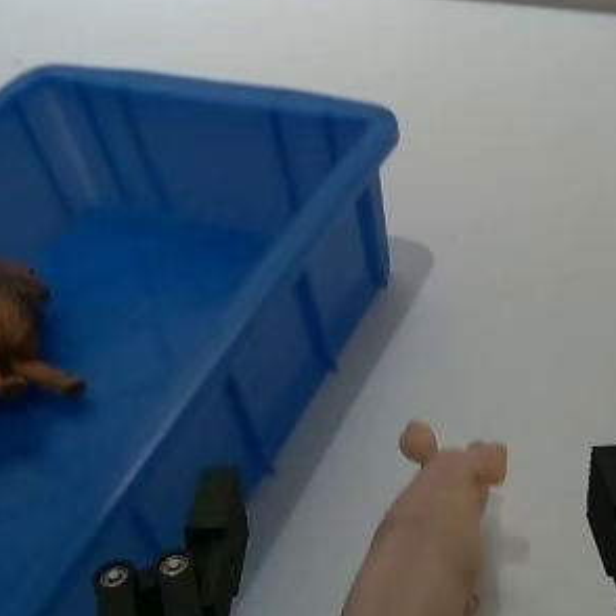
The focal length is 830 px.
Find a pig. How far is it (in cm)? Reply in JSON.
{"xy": [428, 552], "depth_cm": 20.0}
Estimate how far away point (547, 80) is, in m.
0.44
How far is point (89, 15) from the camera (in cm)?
56.6
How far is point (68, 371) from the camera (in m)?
0.32
